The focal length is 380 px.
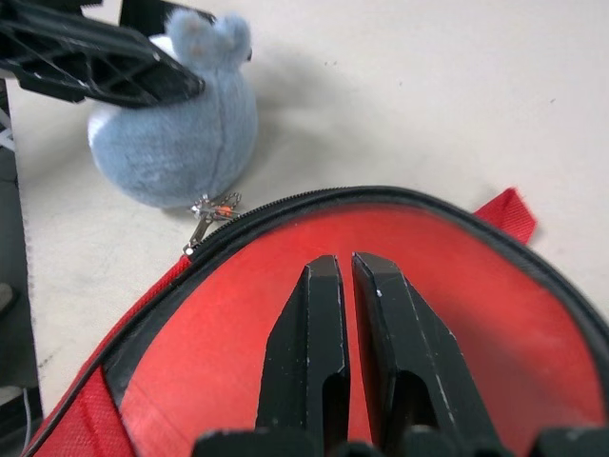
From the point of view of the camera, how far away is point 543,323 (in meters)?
0.133

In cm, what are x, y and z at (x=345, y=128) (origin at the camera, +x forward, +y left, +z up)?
(22.9, -2.9, 6.1)

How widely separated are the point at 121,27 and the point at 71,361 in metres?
0.135

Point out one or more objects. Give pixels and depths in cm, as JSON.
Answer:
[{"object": "metal clasp", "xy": [210, 208], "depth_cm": 19.2}]

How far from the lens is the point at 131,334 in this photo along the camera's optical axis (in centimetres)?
14.7

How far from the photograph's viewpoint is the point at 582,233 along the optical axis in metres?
0.166

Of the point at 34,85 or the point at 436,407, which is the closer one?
the point at 436,407

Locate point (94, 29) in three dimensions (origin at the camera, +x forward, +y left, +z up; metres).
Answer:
(0.131, 0.072, 0.070)

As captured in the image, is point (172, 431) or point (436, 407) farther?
point (172, 431)

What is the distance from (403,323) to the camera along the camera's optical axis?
2.70 inches

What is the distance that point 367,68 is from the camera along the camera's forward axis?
0.848 ft

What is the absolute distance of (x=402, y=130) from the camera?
0.725ft

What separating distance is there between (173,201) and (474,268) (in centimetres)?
13.9

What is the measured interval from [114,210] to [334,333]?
18.1 cm

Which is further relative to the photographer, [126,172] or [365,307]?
[126,172]

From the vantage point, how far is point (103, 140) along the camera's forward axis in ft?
0.540

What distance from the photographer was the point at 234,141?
17.9 cm

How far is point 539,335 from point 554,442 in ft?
0.331
